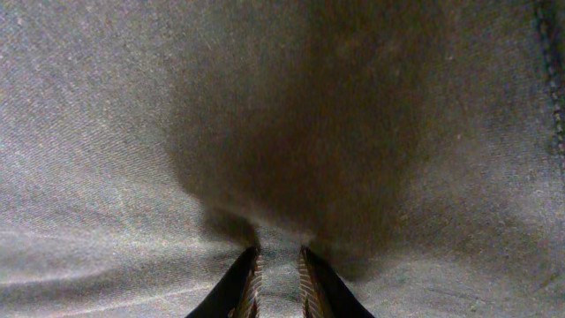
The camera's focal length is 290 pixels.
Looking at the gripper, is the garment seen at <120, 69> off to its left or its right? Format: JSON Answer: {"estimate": "left"}
